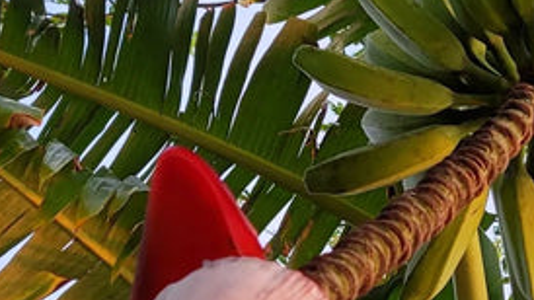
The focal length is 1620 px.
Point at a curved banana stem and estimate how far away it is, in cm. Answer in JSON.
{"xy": [429, 201], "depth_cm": 96.6}
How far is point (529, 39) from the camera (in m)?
1.346
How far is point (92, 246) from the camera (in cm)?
178.9
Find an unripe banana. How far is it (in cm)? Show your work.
Pixel: (375, 82)
Opposite edges: (293, 59), (468, 102)
Apparent size = √((468 - 293)² + (102 - 59)²) = 180 px
Real size ≈ 14.3 cm
Depth = focal length · real size / apparent size = 1620 · 14.3 / 180 = 128.7 cm
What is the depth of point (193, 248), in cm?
87.6
